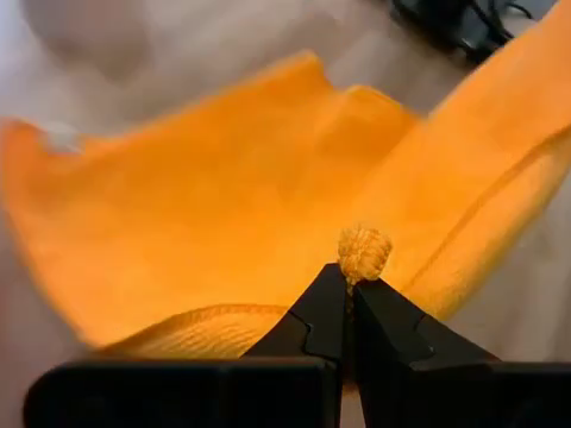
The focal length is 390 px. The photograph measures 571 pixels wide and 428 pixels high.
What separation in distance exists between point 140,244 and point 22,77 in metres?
0.18

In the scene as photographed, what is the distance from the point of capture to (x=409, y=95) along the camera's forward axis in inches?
17.12

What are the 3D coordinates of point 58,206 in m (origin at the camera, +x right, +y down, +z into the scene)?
(-0.165, -0.006, 0.294)

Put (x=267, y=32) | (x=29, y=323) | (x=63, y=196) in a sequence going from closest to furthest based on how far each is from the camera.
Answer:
(x=29, y=323) < (x=63, y=196) < (x=267, y=32)

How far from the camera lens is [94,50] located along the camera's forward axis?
14.29 inches

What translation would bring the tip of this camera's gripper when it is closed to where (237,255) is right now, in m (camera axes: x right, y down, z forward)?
(-0.056, 0.012, 0.195)

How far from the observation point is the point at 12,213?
0.28 meters

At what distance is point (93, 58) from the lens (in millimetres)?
362

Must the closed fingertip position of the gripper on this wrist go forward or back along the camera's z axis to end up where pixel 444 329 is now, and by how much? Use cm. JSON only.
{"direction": "back", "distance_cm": 4.2}

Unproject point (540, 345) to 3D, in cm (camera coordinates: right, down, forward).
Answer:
(22.9, 11.8, 32.4)

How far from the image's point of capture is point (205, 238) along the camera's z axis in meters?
0.31

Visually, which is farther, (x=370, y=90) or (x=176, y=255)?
(x=370, y=90)

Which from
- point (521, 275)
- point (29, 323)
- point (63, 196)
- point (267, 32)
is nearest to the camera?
point (29, 323)

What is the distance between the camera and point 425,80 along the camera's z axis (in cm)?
45.3

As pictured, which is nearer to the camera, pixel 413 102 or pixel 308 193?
pixel 308 193

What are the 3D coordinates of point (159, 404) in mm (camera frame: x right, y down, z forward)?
(-11, 17, 36)

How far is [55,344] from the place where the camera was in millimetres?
255

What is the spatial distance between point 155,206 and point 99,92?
123 millimetres

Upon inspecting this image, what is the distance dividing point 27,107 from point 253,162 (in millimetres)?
185

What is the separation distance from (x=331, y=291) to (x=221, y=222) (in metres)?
0.24

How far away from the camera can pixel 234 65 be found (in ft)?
1.30

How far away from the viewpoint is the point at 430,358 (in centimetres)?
5.6

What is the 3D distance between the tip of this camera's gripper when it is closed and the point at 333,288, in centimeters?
2.4

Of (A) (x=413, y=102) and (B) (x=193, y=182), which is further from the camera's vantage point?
(A) (x=413, y=102)

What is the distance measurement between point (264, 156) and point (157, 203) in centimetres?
9.9

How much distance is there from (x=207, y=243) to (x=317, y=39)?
27.8 cm

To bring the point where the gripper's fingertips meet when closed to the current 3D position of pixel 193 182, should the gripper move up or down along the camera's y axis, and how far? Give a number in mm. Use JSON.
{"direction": "up", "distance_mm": 46}
